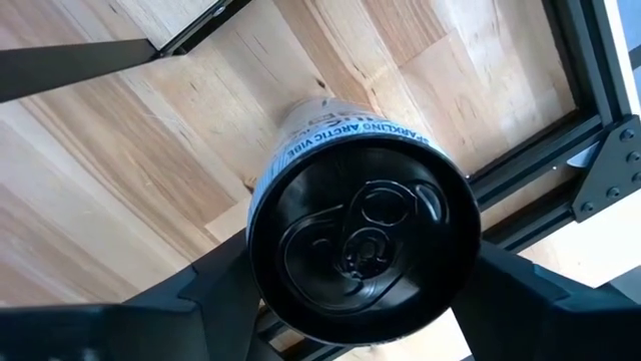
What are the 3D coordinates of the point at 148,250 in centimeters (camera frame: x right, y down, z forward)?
(-13.5, 5.2, 24.5)

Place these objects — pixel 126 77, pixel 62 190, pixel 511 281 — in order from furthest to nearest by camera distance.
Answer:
pixel 62 190 → pixel 126 77 → pixel 511 281

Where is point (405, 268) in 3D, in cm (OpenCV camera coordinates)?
(2.0, 2.2, 8.3)

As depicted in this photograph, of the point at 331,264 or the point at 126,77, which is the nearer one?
the point at 331,264

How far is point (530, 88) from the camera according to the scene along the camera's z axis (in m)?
0.227

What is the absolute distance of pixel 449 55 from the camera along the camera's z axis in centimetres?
21.3

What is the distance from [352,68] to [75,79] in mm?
154

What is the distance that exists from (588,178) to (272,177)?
0.852 ft

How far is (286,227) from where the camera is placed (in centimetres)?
7.9

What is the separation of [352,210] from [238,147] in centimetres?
16.3

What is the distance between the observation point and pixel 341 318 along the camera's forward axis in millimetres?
85

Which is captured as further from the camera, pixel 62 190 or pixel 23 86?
pixel 62 190

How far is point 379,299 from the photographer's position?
8.5 cm

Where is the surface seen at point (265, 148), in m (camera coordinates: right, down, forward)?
(-0.042, -0.022, 0.225)

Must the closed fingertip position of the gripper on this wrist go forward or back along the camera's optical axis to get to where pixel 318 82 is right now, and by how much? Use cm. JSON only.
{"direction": "forward", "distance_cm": 10.2}

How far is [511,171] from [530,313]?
20.0 centimetres

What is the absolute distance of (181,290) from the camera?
6.1cm

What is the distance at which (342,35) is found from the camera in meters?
0.201

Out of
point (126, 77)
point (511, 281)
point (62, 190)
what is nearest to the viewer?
point (511, 281)

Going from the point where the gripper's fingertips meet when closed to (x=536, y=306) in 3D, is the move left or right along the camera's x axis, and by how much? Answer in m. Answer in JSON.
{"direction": "right", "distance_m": 0.029}

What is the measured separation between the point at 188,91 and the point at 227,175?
2.40 inches

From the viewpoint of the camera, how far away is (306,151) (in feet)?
0.241

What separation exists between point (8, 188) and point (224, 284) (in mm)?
243

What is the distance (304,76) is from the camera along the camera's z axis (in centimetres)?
20.9

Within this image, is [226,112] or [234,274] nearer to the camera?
[234,274]

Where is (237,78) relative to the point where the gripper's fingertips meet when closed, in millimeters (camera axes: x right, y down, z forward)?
(-67, -83, 96)

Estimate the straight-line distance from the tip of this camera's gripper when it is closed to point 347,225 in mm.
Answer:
33
